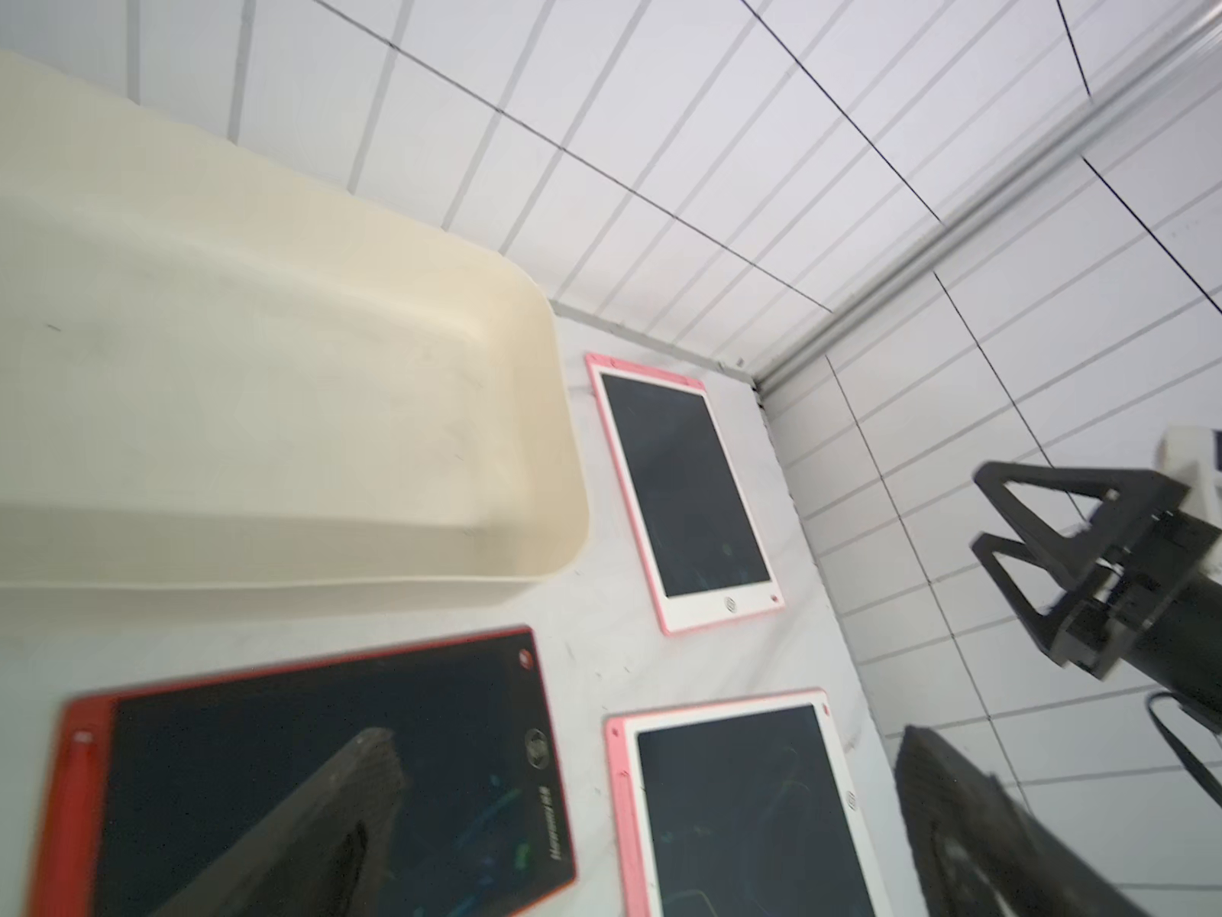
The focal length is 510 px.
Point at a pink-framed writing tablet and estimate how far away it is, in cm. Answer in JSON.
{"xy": [704, 558], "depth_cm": 51.7}
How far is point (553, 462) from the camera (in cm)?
37.7
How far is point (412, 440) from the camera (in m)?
0.361
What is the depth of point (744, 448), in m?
0.673
